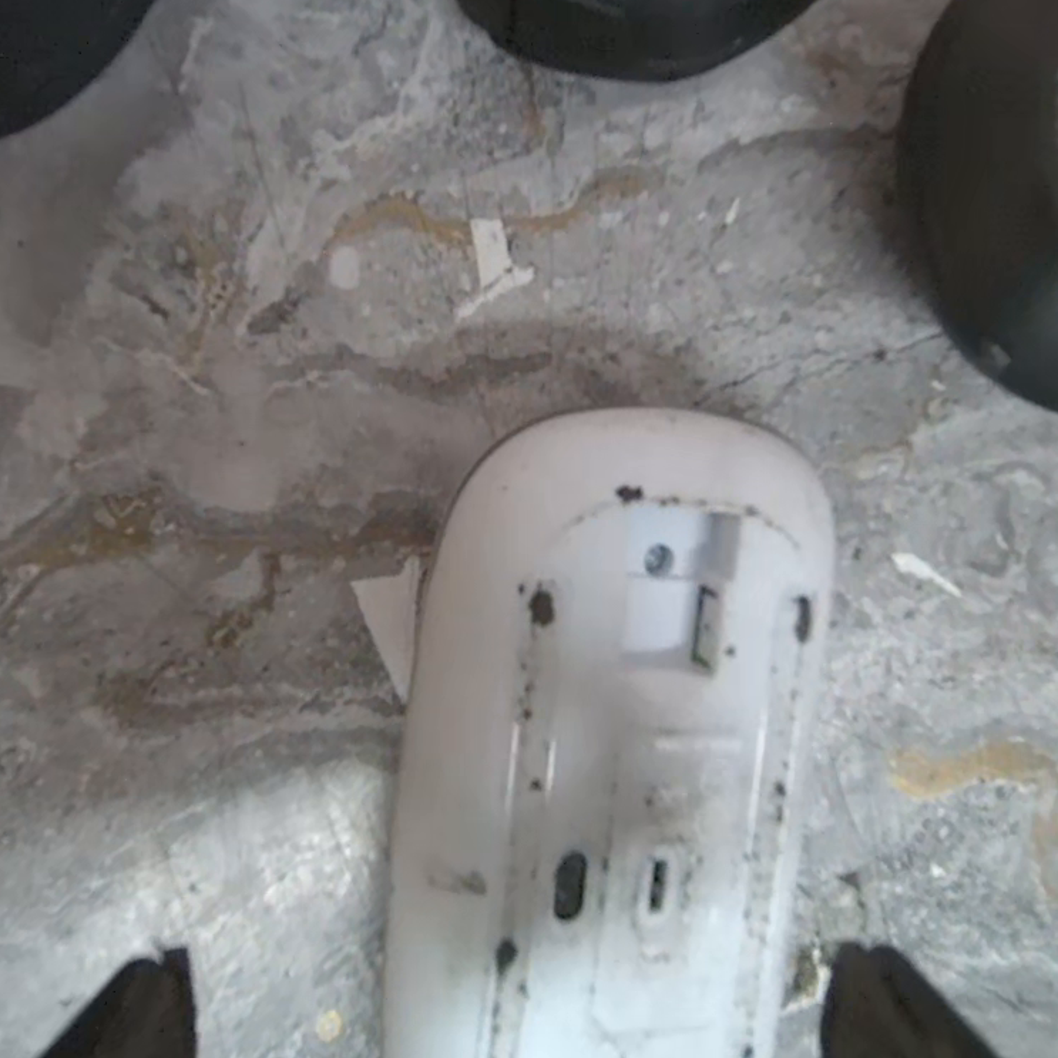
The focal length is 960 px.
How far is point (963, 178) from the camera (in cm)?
11.4
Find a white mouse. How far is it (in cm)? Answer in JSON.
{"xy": [624, 597], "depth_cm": 11.5}
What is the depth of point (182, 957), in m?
0.134
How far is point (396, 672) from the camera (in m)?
0.135
